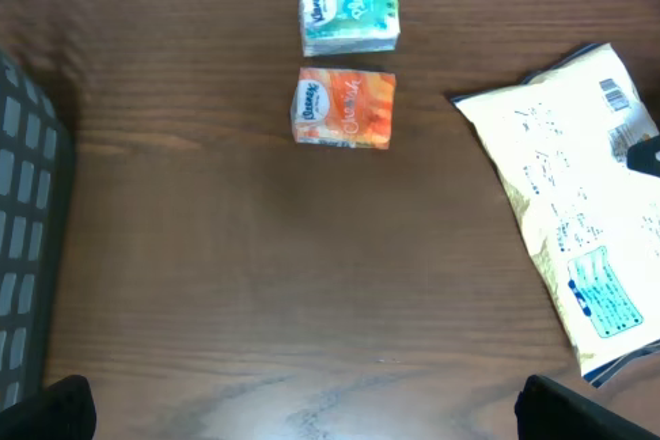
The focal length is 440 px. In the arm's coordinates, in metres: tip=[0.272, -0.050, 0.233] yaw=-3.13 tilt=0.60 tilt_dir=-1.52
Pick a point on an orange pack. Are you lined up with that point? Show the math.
Orange pack: pixel (344, 97)
Going straight down, the gripper lands at: (307, 335)
Offset right in the image ≈ 0.026 m
Offset up in the image ≈ 0.176 m
Image right, in the arm's axes = (cos(yaw), sin(yaw)) = (cos(-3.13), sin(-3.13)) = (-1.000, -0.012)
Image up, in the arm's axes = (-sin(yaw), cos(yaw)) = (0.012, -1.000)
Move = offset right * image right + offset up * image up = 0.026 * (-1.000, -0.012) + 0.176 * (0.012, -1.000) = (-0.024, -0.176) m
New position = tip + move = (0.272, -0.050) + (-0.024, -0.176) = (0.248, -0.226) m
Distance to move = sqrt((-0.024)^2 + (-0.176)^2) = 0.178 m
Lined up (within 0.02 m)? 0.178 >= 0.02, so no
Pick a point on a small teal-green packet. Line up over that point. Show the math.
Small teal-green packet: pixel (346, 26)
Going straight down, the gripper lands at: (307, 335)
Offset right in the image ≈ 0.028 m
Offset up in the image ≈ 0.232 m
Image right, in the arm's axes = (cos(yaw), sin(yaw)) = (cos(-3.13), sin(-3.13)) = (-1.000, -0.012)
Image up, in the arm's axes = (-sin(yaw), cos(yaw)) = (0.012, -1.000)
Move = offset right * image right + offset up * image up = 0.028 * (-1.000, -0.012) + 0.232 * (0.012, -1.000) = (-0.025, -0.232) m
New position = tip + move = (0.272, -0.050) + (-0.025, -0.232) = (0.247, -0.282) m
Distance to move = sqrt((-0.025)^2 + (-0.232)^2) = 0.233 m
Lined up before the move (within 0.02 m)? 0.233 >= 0.02, so no
